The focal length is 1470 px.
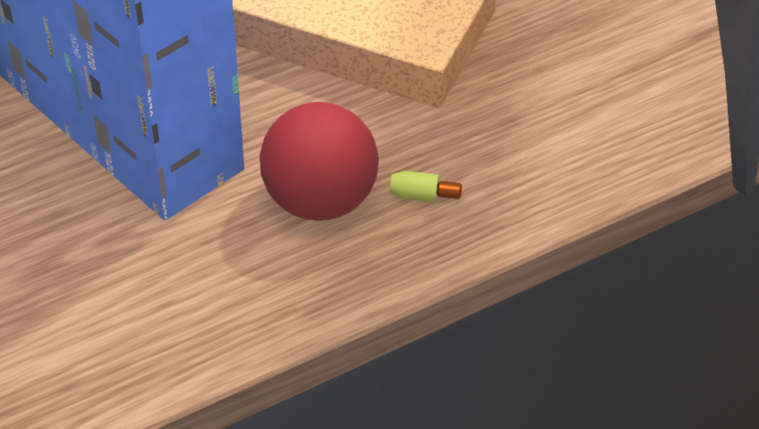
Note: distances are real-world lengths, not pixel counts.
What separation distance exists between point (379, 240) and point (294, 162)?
0.236 feet

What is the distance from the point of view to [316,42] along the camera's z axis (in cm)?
88.4

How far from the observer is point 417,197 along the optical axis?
2.709 feet

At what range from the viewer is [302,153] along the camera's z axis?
77.6cm

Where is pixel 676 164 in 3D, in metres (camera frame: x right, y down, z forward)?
(0.173, -0.029, 0.856)

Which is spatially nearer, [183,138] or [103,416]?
[103,416]

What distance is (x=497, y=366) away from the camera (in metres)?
1.90

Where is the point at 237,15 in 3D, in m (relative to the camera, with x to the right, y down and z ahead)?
(-0.086, -0.121, 0.895)

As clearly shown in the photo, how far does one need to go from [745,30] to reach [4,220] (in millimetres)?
415

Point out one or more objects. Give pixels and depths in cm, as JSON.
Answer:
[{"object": "plug", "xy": [422, 187], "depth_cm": 82.2}]

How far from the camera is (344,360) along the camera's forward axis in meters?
0.78

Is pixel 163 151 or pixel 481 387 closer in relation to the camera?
pixel 163 151

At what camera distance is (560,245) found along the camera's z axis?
816mm

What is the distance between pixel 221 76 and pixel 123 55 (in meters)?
0.06

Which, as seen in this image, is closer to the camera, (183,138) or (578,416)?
(183,138)

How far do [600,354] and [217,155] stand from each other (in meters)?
1.18

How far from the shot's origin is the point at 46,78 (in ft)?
2.75

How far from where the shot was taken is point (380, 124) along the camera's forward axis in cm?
87.3
